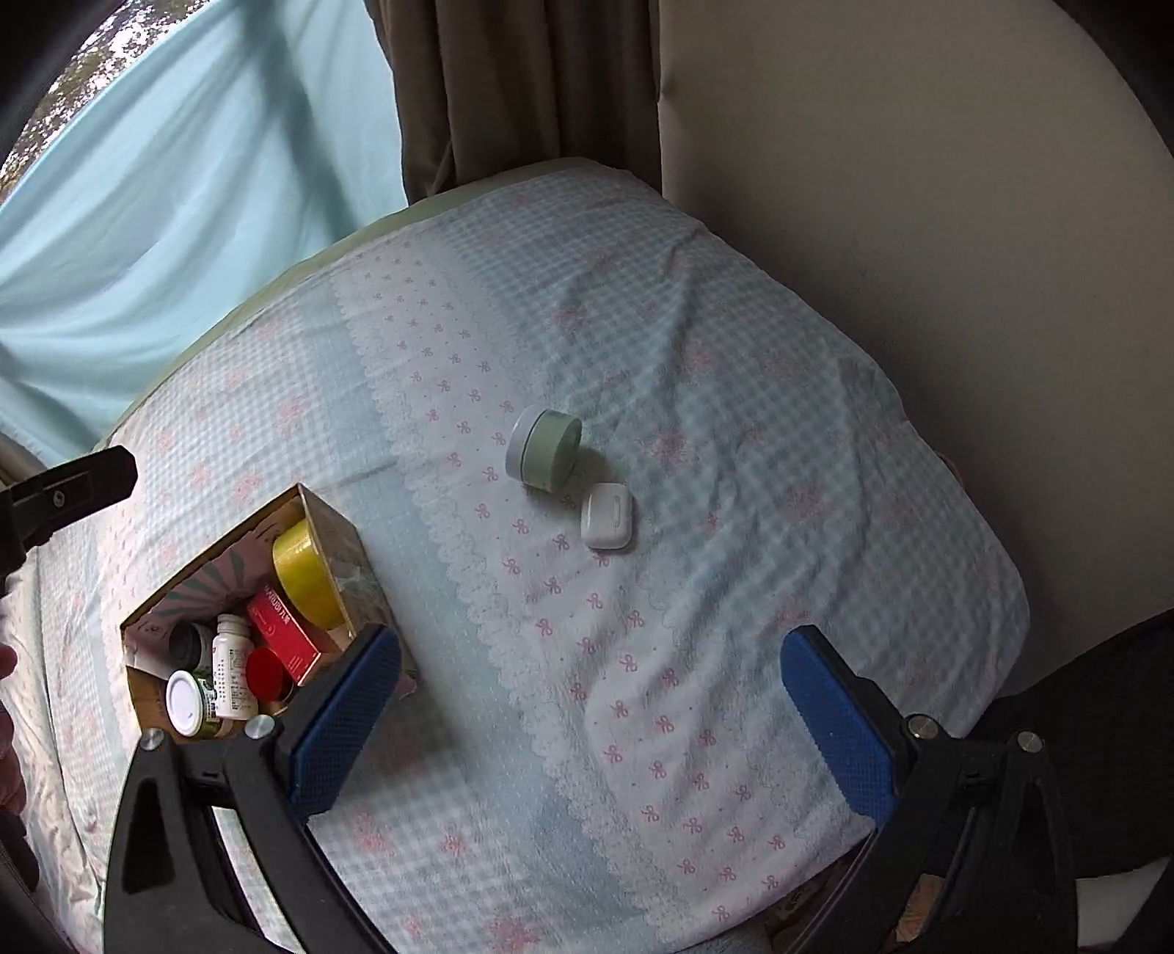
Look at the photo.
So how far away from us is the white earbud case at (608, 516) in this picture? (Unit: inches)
15.2 inches

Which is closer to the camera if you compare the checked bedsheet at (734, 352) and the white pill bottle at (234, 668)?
the white pill bottle

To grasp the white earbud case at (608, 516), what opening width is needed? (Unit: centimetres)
4.5 centimetres

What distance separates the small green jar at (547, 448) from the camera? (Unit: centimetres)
36.0 centimetres

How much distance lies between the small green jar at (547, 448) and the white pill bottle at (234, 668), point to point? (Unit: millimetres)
372 millimetres

